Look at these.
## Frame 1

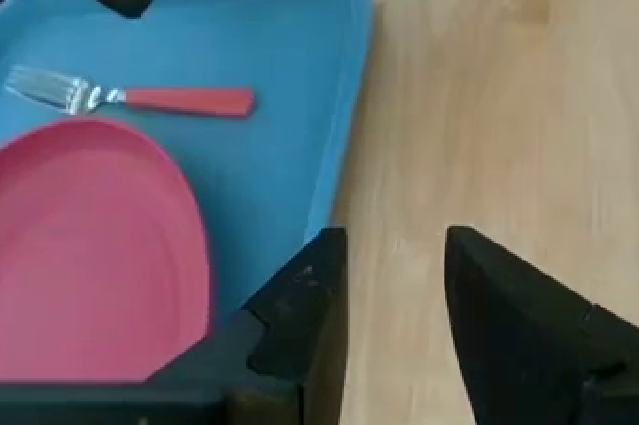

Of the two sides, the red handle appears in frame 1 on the left.
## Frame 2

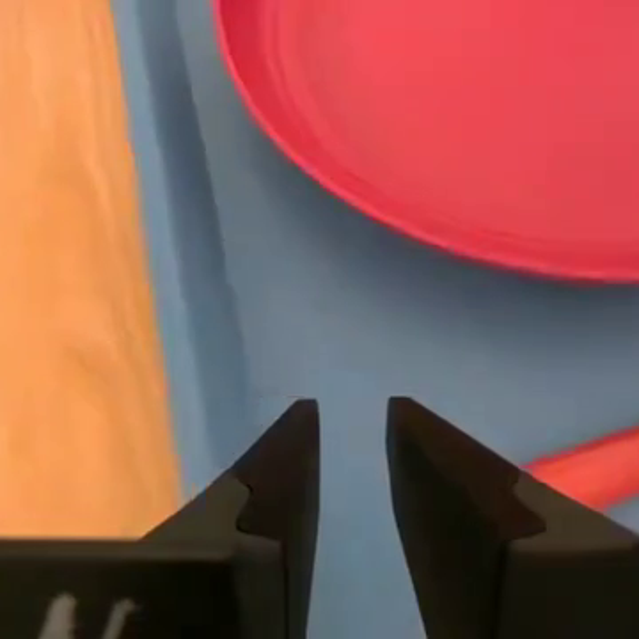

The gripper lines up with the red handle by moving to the right.
